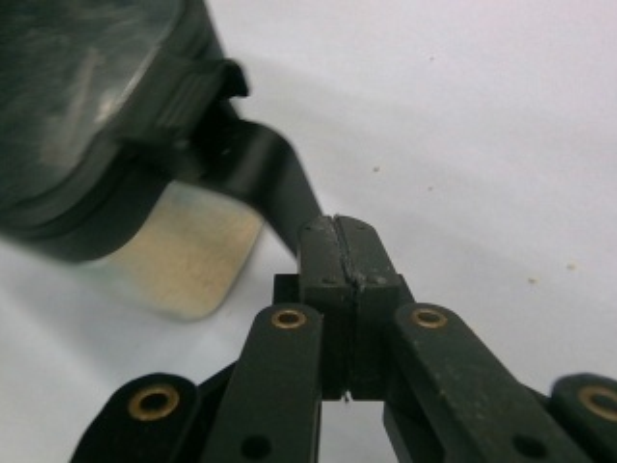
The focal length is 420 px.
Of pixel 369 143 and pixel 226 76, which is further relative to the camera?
pixel 369 143

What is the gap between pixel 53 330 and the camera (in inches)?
6.45

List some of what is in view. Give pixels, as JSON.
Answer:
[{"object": "flat black strip", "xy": [265, 178]}]

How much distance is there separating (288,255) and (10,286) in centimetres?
12.2

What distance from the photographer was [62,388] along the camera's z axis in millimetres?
153

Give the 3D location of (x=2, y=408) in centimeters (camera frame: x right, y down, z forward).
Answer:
(-11.5, 6.6, 15.4)

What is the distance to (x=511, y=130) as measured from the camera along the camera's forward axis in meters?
0.17

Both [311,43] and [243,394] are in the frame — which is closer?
[243,394]

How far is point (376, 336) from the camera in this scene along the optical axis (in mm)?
77

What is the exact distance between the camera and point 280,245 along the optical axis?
162mm

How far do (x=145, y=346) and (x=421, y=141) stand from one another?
0.437 ft

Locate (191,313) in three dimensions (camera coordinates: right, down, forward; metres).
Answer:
(-0.043, 0.030, 0.154)

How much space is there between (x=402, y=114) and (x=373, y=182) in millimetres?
35

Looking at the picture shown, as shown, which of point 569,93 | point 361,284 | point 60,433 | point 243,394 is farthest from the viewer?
point 569,93

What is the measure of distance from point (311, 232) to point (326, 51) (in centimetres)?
13.7

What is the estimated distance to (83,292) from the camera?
0.17 metres

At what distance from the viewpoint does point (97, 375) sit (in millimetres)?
153

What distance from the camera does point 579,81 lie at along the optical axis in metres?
0.17
